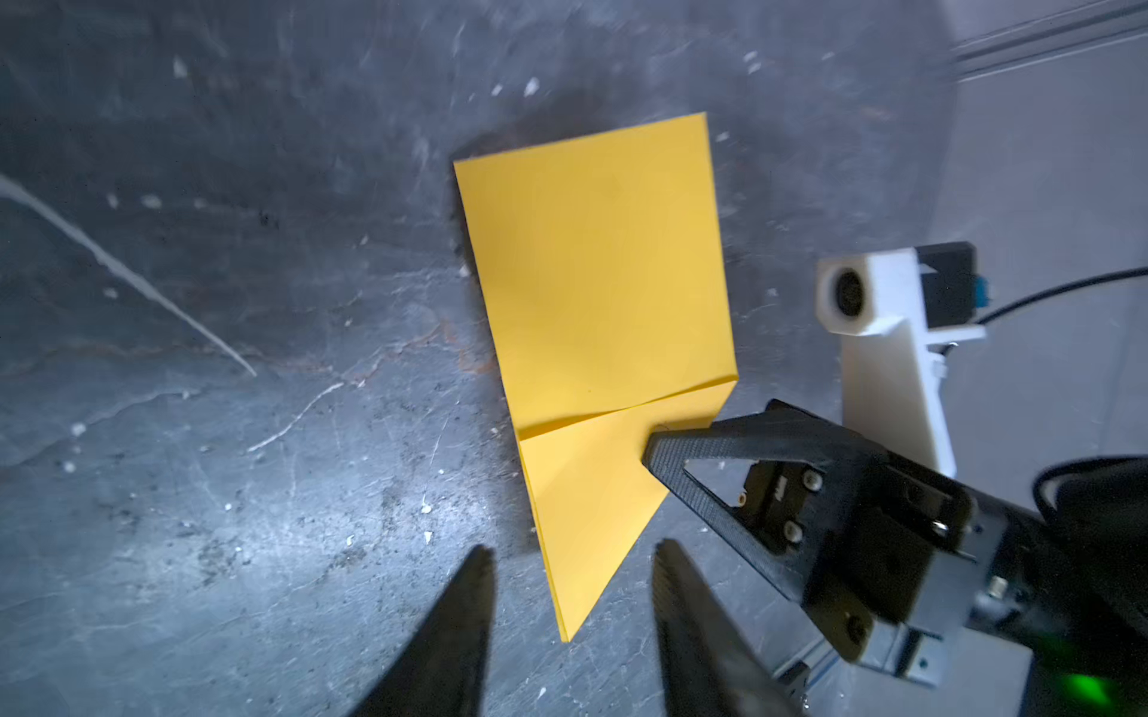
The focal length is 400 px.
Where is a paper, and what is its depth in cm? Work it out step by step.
Location: (592, 215)
Edges: (507, 402), (733, 357)
Span in the image = sqrt((733 - 507)**2 + (402 - 357)**2) = 230 px
True span ~ 9.8 cm
Depth = focal length * true span / span in the image = 400 * 9.8 / 230 = 17.0 cm
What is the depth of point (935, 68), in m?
0.468
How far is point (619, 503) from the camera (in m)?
0.171
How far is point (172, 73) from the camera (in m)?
0.107
